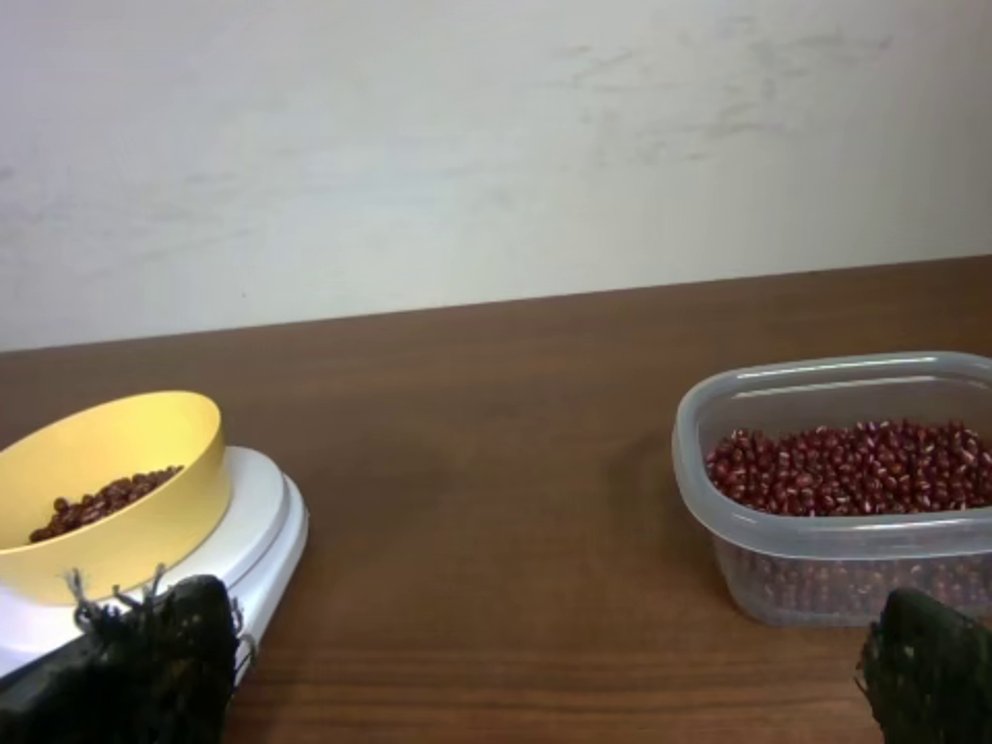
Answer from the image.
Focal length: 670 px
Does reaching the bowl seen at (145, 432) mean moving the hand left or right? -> Left.
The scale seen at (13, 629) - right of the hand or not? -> No.
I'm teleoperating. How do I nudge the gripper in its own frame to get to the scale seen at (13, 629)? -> Left 24.5 centimeters / down 15.7 centimeters / forward 14.8 centimeters.
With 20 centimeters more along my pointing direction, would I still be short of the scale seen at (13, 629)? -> No.
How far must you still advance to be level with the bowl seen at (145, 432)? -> Approx. 24.5 centimeters.
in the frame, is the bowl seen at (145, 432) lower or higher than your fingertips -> Higher.
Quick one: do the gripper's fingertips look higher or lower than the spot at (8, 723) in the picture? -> Higher.
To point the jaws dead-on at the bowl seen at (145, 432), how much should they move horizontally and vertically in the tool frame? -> Left 22.9 centimeters / down 11.2 centimeters.
